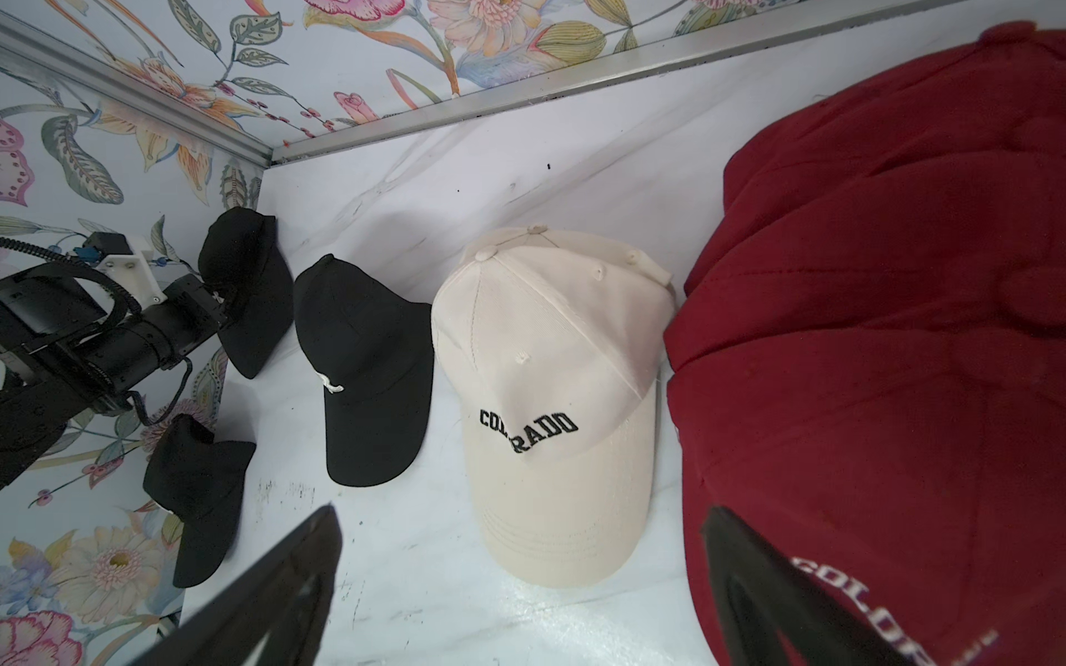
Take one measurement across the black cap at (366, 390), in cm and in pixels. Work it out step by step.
Physical span ~ 20.2 cm
Edges: (360, 269), (372, 485)
Span in pixels = sqrt((372 - 360)**2 + (485 - 269)**2) = 216 px
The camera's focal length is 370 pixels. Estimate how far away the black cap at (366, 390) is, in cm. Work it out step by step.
Depth = focal length * physical span / span in pixels = 370 * 20.2 / 216 = 34.6 cm
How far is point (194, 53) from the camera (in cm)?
44.7
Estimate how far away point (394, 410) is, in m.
0.383
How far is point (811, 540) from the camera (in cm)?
15.6
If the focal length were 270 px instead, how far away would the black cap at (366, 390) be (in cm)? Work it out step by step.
Depth = focal length * physical span / span in pixels = 270 * 20.2 / 216 = 25.2 cm
